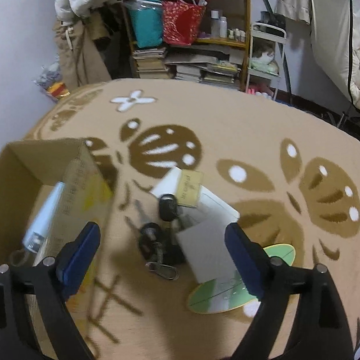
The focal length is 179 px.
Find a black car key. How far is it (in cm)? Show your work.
Location: (168, 207)
Edge pixels: (168, 193), (168, 222)
Span in the image = 222 - 193 = 29 px
Real span ~ 3.2 cm
Depth = focal length * real span / span in the image = 179 * 3.2 / 29 = 19.8 cm
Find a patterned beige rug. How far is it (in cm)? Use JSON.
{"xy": [250, 129], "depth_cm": 28.9}
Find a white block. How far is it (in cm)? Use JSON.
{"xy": [207, 250], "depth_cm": 16.2}
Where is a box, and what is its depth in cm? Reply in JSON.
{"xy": [18, 163], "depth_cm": 19.7}
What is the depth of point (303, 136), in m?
0.27
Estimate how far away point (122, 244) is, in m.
0.20
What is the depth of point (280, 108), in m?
0.33
